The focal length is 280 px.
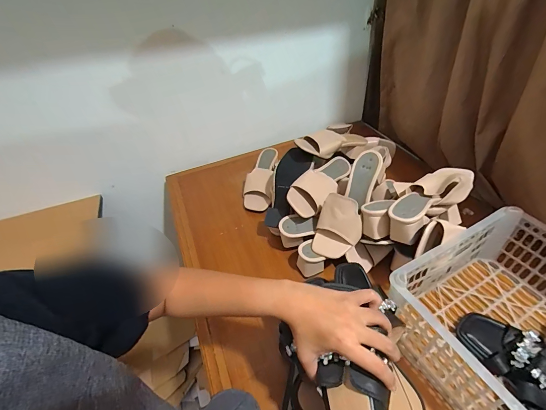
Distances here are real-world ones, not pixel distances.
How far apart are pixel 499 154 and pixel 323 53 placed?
591mm

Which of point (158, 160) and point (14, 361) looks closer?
point (14, 361)

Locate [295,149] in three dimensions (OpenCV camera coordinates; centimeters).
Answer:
(6.0, -14.8, 75.7)

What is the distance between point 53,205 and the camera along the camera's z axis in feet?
3.014

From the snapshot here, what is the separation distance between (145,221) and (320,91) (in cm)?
80.1

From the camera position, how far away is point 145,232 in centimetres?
107.0

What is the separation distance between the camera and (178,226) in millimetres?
762

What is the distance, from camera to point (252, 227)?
0.750 metres

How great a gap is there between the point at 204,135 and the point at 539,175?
35.58 inches

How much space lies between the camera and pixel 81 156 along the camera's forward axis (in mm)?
871

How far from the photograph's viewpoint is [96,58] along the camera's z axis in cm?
65.1

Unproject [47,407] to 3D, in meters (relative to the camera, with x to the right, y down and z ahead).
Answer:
(-0.136, 0.122, 0.170)

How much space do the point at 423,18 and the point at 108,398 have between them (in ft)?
3.158

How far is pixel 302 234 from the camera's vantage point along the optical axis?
620mm

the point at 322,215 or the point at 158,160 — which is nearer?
the point at 322,215

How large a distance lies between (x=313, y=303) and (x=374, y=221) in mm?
273

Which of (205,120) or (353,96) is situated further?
(353,96)

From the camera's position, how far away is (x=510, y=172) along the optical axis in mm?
624

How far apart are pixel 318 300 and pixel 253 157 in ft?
2.435

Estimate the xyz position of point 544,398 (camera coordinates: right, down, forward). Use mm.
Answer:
(379, 269, 393)

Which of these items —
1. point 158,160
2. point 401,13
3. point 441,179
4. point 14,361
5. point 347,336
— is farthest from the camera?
point 158,160

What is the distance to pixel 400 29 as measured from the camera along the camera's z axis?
0.824 m

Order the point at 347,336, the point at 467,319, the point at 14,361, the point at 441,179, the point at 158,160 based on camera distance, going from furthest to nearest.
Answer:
the point at 158,160 → the point at 441,179 → the point at 467,319 → the point at 347,336 → the point at 14,361
